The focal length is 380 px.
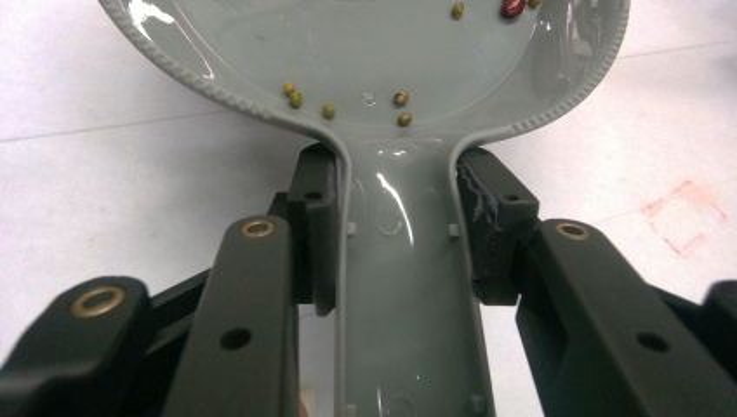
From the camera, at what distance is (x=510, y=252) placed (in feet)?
0.270

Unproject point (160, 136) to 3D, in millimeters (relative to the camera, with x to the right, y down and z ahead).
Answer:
(-82, -29, 147)

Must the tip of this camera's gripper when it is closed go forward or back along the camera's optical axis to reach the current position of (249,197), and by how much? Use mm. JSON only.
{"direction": "forward", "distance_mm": 36}

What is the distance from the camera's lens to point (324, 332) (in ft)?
0.414

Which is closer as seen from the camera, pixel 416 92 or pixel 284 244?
pixel 284 244

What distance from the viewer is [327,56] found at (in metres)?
0.135

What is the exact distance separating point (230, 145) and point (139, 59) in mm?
58

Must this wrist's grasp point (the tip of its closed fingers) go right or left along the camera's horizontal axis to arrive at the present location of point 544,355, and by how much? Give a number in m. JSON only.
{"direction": "right", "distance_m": 0.030}

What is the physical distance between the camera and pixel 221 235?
135 mm

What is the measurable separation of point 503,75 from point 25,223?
17.4 cm

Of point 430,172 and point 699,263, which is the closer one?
point 430,172

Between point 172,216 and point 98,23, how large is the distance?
103 mm

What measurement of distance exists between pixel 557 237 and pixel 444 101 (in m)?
0.075

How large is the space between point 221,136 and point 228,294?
0.356 feet

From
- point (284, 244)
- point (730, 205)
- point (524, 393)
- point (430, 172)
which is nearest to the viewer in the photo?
point (284, 244)

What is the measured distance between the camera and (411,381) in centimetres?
7.8

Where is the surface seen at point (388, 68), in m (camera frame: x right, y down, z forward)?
(0.007, -0.052, 0.139)

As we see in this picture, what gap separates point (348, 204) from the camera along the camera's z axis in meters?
0.096

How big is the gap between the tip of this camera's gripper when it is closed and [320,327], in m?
0.053

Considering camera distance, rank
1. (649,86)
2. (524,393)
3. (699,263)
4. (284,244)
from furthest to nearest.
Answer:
(649,86) → (699,263) → (524,393) → (284,244)

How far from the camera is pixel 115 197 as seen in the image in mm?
133

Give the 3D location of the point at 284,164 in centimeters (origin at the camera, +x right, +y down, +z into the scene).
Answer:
(-3.4, -1.8, 15.3)

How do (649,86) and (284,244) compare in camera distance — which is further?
(649,86)

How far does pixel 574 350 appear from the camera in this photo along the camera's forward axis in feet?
0.198

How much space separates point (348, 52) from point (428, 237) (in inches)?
3.17

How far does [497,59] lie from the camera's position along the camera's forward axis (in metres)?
0.144

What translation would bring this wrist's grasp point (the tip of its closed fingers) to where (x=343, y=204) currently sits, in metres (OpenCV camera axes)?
(-0.011, 0.003, -0.013)
